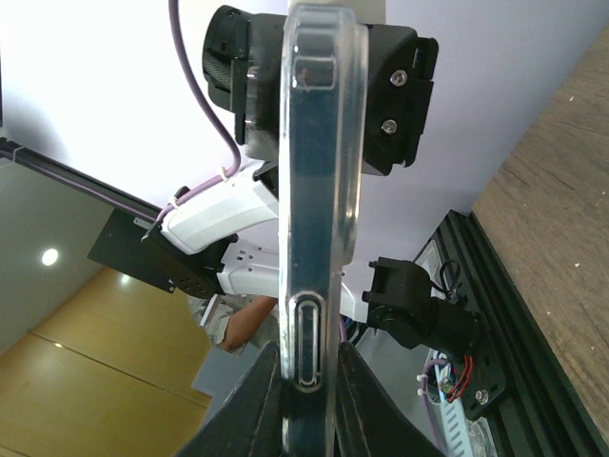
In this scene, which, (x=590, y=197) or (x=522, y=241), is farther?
(x=522, y=241)

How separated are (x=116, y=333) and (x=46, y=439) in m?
0.958

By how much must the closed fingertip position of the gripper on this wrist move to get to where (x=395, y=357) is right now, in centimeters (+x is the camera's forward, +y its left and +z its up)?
(56.8, -16.5, -19.7)

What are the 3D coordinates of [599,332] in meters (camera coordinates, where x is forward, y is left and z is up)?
(0.312, -0.252, -0.089)

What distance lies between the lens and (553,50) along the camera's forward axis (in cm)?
57.1

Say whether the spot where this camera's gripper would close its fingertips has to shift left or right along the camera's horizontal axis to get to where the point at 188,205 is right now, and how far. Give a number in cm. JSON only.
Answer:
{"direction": "left", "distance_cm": 13.0}

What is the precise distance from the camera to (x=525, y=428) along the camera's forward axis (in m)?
0.340

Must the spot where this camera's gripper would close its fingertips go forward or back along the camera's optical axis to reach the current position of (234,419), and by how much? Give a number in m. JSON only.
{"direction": "back", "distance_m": 0.037}

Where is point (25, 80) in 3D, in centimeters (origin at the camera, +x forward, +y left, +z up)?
(71.1, 53.7, 28.6)

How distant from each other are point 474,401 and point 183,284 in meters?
0.376

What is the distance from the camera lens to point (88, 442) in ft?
9.636

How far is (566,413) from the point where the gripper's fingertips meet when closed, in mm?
331

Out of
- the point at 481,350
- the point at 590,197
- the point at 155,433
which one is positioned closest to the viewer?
the point at 590,197

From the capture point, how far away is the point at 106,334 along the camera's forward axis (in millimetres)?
3536

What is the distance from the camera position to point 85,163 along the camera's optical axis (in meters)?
0.785

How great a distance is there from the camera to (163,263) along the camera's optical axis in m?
0.464

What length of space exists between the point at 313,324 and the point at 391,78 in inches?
5.41

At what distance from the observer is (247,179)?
1.139 ft

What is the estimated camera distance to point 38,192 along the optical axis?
2.675 m

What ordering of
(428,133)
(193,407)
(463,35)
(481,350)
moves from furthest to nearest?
(193,407) → (428,133) → (463,35) → (481,350)

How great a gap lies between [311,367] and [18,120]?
937 mm

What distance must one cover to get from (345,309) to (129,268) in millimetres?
655

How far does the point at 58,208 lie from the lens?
115.19 inches

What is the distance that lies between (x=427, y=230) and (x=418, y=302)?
1.178 ft

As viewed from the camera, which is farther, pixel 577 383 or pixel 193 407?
pixel 193 407

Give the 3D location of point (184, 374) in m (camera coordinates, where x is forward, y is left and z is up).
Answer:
(3.483, 1.118, -1.379)

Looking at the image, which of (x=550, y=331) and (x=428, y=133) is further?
(x=428, y=133)
